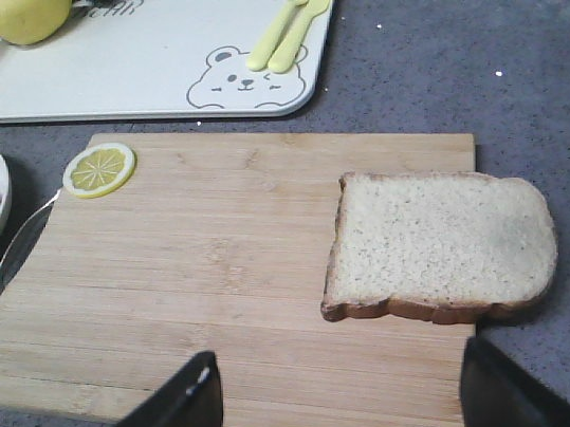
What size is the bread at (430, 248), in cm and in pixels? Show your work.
Physical size ~ 13.6 cm
Endpoints: (332, 248), (555, 248)
Size in pixels = 555 - 332 = 223 px
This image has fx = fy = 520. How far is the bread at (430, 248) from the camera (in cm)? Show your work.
Depth = focal length * physical size / size in pixels = 520 * 13.6 / 223 = 31.7 cm
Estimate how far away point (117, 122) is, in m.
0.494
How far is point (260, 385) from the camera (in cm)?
30.9
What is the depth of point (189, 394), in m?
0.092
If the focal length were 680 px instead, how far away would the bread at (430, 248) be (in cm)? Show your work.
Depth = focal length * physical size / size in pixels = 680 * 13.6 / 223 = 41.5 cm
